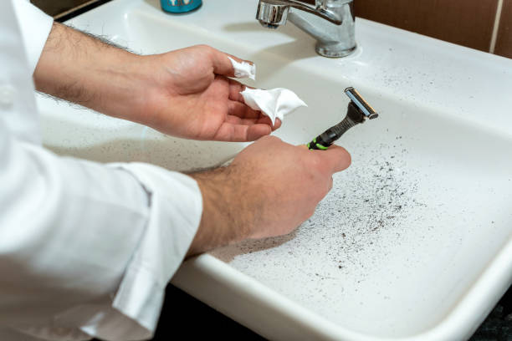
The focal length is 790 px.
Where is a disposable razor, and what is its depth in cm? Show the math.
Location: (347, 123)
Opposite edges: (310, 149), (366, 101)
Size in the image = √((366 - 310)² + (149 - 101)²) = 74 px
True size ≈ 7.0 cm
Distance = focal length · true size / size in the image = 790 · 7.0 / 74 = 74.7 cm
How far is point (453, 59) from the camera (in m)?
0.842
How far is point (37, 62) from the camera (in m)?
0.791
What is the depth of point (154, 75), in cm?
79.9
